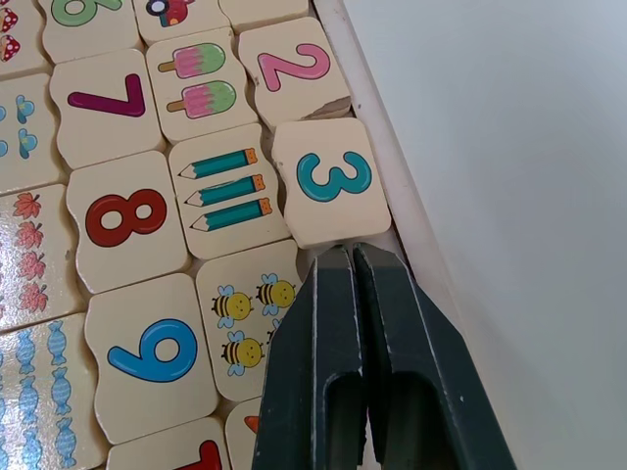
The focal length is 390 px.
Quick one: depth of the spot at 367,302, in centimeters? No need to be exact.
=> I'd estimate 8 cm.
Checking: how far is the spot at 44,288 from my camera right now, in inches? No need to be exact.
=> Roughly 4 in.
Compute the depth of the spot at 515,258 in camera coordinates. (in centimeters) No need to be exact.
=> The camera is 11 cm from the spot at 515,258.
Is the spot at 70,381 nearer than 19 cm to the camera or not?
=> Yes
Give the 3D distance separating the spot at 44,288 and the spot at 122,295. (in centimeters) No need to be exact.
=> About 2 cm, straight-line.
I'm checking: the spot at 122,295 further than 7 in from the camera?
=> No
